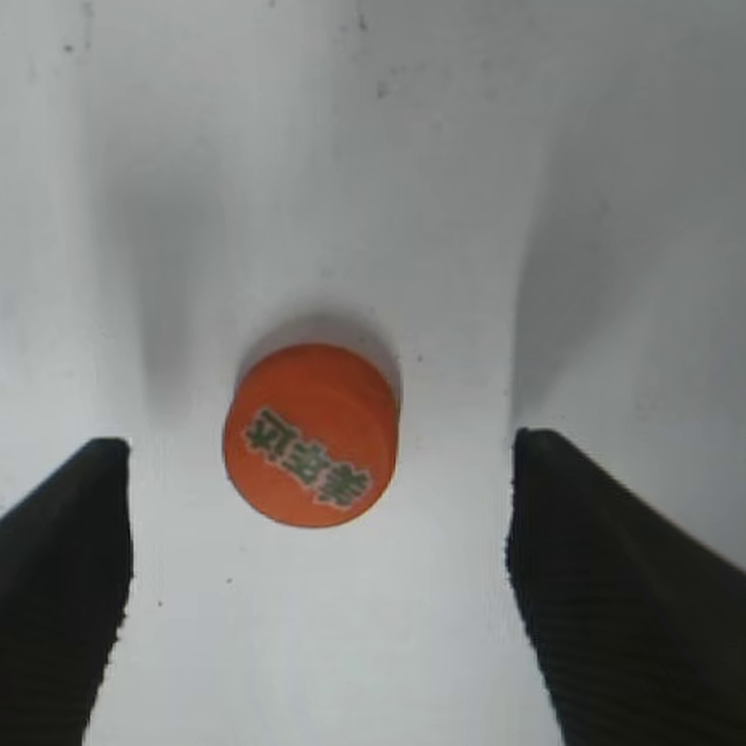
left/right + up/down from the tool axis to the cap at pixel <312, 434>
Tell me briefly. Adjust 0.1 centimeters left and 0.7 centimeters up.
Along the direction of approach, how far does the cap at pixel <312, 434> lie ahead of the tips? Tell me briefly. Roughly 0.7 centimeters.
